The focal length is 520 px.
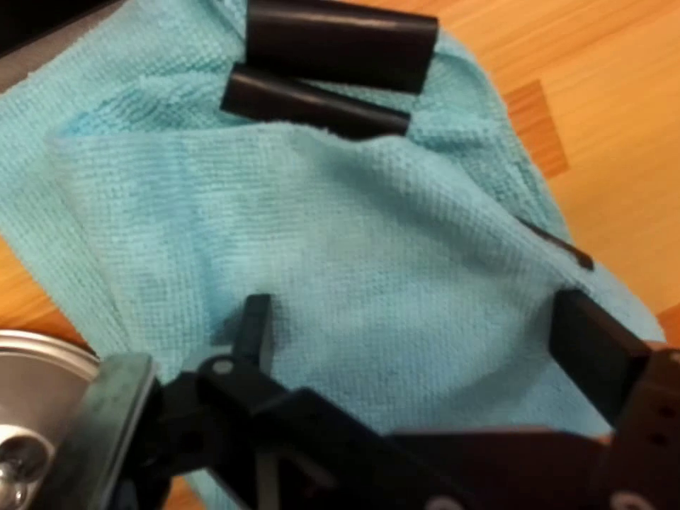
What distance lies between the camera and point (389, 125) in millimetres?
144

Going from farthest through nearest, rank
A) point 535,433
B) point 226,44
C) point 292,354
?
point 292,354 → point 226,44 → point 535,433

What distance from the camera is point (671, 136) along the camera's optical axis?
16.6cm

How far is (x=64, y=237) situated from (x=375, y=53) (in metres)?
0.101

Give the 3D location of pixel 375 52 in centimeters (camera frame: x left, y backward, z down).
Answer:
(-0.9, -13.9, -5.4)

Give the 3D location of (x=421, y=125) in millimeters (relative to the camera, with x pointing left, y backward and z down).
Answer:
(-23, -147, -36)

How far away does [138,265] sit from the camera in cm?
14.1

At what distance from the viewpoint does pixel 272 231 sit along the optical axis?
0.497ft

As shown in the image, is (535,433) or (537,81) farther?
(537,81)

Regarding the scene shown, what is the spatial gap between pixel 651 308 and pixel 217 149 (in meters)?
0.155

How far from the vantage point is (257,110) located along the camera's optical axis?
0.141 meters

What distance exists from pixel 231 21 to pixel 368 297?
86mm

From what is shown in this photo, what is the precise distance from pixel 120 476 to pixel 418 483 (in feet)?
0.157

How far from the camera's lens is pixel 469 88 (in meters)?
0.149

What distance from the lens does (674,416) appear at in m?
0.094

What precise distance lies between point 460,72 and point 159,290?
0.104 m

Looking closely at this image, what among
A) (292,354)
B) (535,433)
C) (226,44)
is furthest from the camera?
(292,354)

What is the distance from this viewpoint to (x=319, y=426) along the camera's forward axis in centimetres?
8.8

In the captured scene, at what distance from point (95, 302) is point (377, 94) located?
101 millimetres

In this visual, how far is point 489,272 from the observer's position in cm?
15.7

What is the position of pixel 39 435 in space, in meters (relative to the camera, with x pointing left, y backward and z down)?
(0.097, -0.165, 0.058)

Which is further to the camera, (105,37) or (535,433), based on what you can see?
(105,37)
